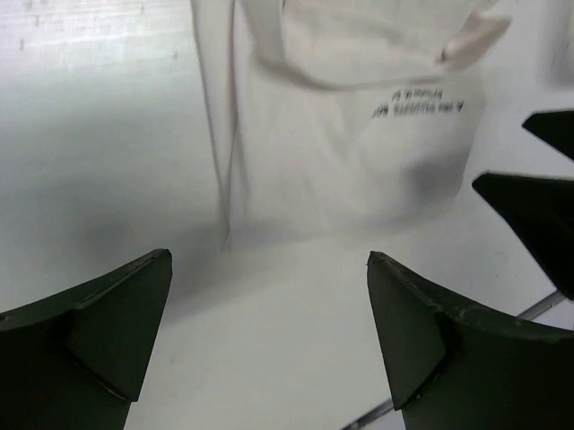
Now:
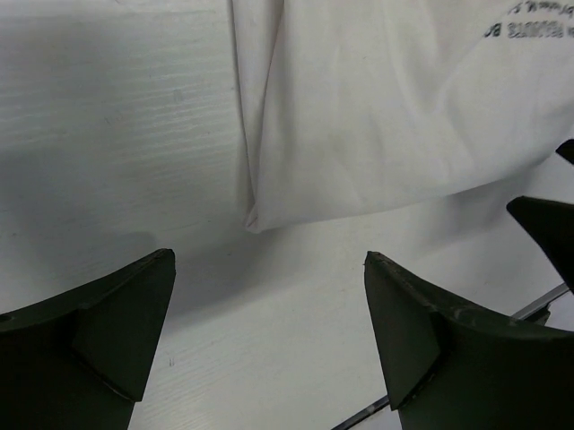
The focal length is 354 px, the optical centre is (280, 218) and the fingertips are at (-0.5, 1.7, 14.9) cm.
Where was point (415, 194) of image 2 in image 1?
[344, 222]
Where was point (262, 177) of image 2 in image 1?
[233, 215]
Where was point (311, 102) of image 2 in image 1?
[259, 162]
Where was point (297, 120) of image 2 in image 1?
[251, 174]
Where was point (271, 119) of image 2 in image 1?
[235, 175]
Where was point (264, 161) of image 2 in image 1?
[233, 203]
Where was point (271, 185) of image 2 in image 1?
[238, 219]
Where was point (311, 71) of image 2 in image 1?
[257, 143]
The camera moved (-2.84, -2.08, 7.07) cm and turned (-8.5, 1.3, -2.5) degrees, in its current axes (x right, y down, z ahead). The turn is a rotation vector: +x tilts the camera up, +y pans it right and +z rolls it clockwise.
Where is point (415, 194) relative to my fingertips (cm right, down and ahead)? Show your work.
Same point in image 1: (344, 222)
Lens distortion: small
Corrected for the turn = (344, 222) rotated by (8.5, -1.3, 2.5) degrees = (337, 172)
Disparity in x = 337 - 415 = -78 px
Pixels from centre = 337 - 280 = 57 px
Depth = (focal length × move right - pixels from centre × move ahead) / disparity = (354 × (-2.84) - 57 × 7.07) / (-78) = (-1005.36 - 402.99) / (-78) = -1408.35 / (-78) = 18.1 cm
Right of the camera = (x - centre x) × depth / focal length = (415 - 280) × 18.1 / 354 = 6.9 cm
Down from the camera = (y - centre y) × depth / focal length = (194 - 218) × 18.1 / 354 = -1.2 cm
Offset = (right, down, depth) - fingertips = (6.9, -1.2, 18.1) - (-0.5, 1.7, 14.9) = (7.4, -2.9, 3.2) cm
Would the fingertips close on that exact spot? no
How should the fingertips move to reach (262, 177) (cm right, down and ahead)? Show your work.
Same point in image 1: (233, 215)
Lens distortion: small
Corrected for the turn = (233, 215) rotated by (8.5, -1.3, 2.5) degrees = (225, 160)
Disparity in x = 225 - 262 = -37 px
Pixels from centre = 225 - 280 = -55 px
Depth = (focal length × move right - pixels from centre × move ahead) / disparity = (354 × (-2.84) - (-55) × 7.07) / (-37) = (-1005.36 - (-388.85)) / (-37) = -616.51 / (-37) = 16.7 cm
Right of the camera = (x - centre x) × depth / focal length = (262 - 280) × 16.7 / 354 = -0.8 cm
Down from the camera = (y - centre y) × depth / focal length = (177 - 218) × 16.7 / 354 = -1.9 cm
Offset = (right, down, depth) - fingertips = (-0.8, -1.9, 16.7) - (-0.5, 1.7, 14.9) = (-0.3, -3.6, 1.8) cm
Would the fingertips close on that exact spot? no
